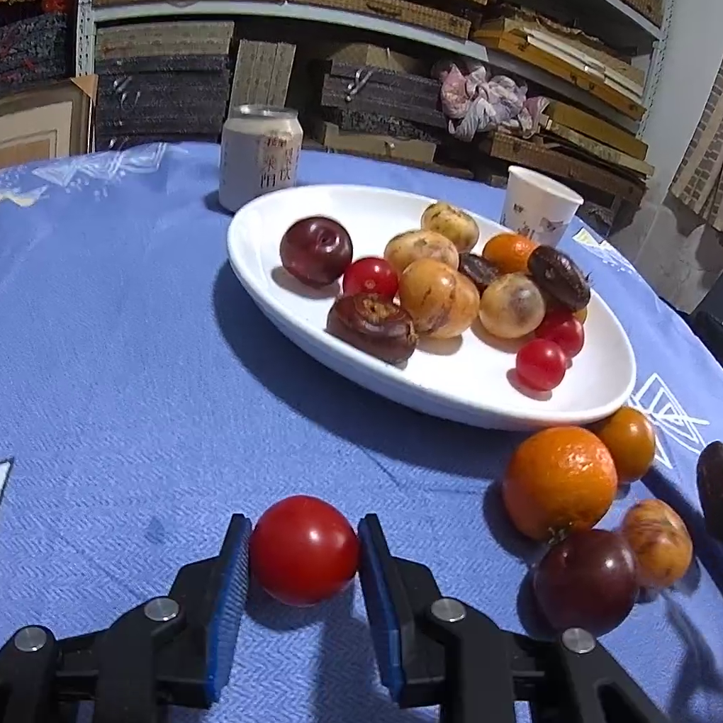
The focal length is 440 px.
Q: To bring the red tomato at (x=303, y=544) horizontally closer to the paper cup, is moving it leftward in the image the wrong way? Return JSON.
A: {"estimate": "yes"}
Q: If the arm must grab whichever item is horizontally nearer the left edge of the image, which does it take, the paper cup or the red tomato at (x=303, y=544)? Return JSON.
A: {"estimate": "the red tomato"}
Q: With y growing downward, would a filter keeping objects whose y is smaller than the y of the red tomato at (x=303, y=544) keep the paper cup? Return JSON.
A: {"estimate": "yes"}
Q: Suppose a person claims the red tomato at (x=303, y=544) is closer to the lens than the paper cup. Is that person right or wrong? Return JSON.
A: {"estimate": "right"}
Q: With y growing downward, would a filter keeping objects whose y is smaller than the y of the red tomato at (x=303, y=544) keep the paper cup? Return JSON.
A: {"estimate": "yes"}
